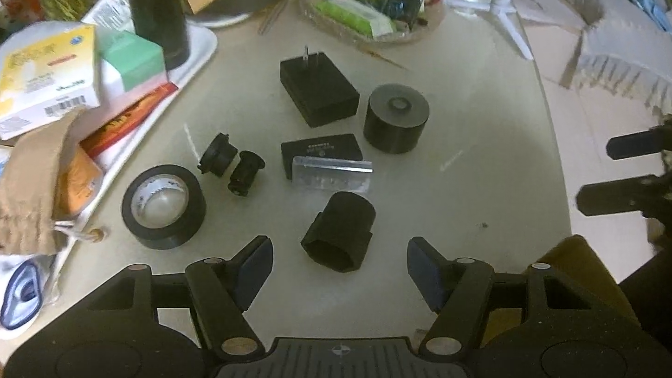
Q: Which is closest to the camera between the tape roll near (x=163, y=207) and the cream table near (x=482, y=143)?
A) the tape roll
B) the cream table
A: A
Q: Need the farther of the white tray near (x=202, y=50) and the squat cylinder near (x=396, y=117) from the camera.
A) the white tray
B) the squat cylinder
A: A
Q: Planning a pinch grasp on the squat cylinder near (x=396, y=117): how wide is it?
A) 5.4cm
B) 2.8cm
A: A
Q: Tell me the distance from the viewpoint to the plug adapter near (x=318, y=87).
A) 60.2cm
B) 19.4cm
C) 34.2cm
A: C
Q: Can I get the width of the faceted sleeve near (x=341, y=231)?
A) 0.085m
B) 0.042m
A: B
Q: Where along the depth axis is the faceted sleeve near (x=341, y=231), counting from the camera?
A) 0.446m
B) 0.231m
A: B
